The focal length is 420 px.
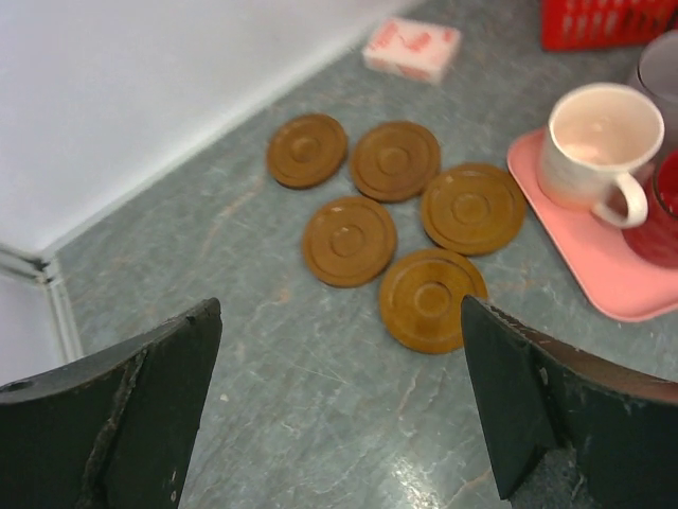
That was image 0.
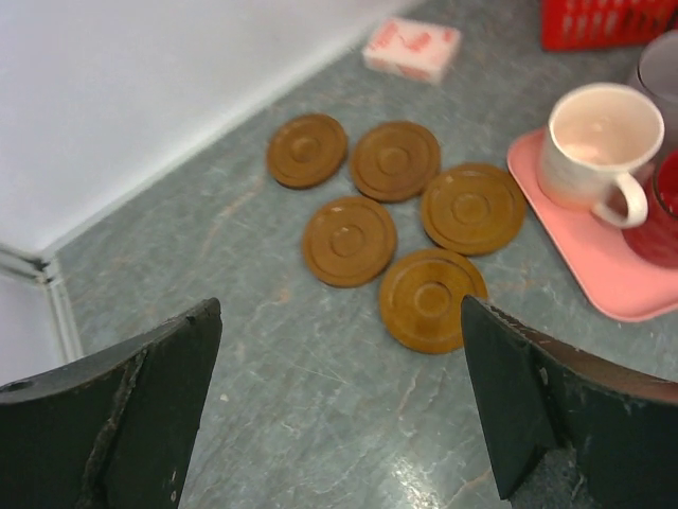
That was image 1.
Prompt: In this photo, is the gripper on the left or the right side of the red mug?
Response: left

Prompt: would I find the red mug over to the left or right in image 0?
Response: right

